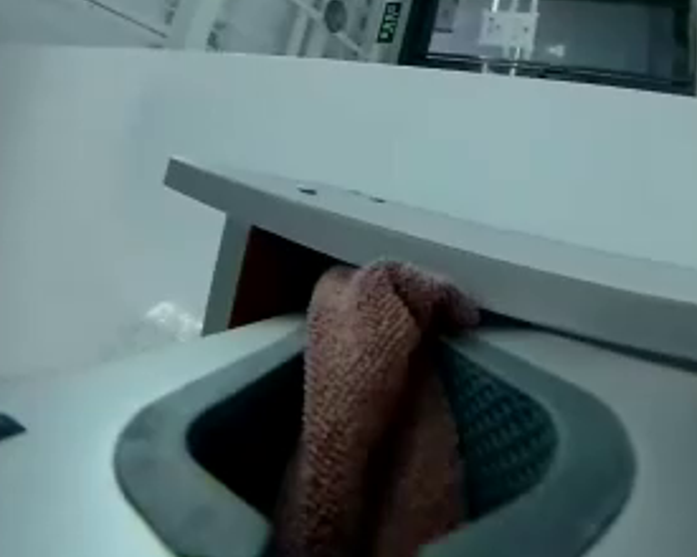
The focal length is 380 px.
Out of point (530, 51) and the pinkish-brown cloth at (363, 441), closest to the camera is the pinkish-brown cloth at (363, 441).
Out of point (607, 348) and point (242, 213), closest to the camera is point (607, 348).
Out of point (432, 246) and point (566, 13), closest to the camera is point (432, 246).
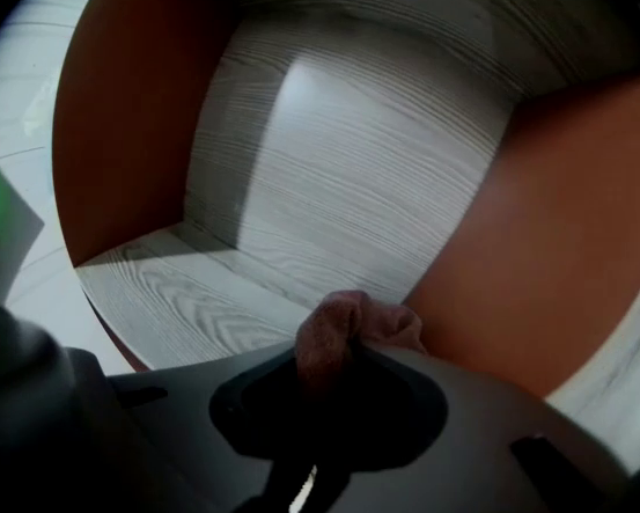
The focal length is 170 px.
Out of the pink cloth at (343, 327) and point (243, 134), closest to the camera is the pink cloth at (343, 327).
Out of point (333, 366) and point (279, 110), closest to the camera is point (333, 366).
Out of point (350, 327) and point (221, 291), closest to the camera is point (350, 327).
